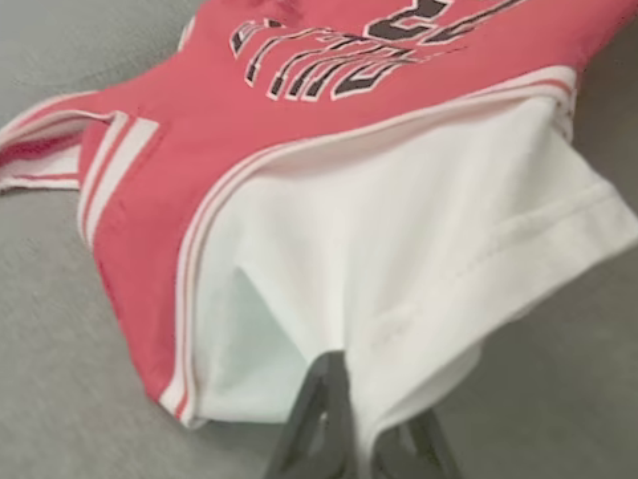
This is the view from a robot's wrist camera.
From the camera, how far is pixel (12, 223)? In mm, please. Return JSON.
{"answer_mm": 288}
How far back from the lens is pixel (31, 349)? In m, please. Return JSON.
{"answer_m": 0.218}
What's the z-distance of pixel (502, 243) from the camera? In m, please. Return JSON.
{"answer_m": 0.120}
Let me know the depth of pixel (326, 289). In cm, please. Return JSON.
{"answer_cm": 12.8}
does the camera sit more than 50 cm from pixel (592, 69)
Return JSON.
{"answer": false}
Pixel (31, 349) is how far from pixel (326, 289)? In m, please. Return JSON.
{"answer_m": 0.135}
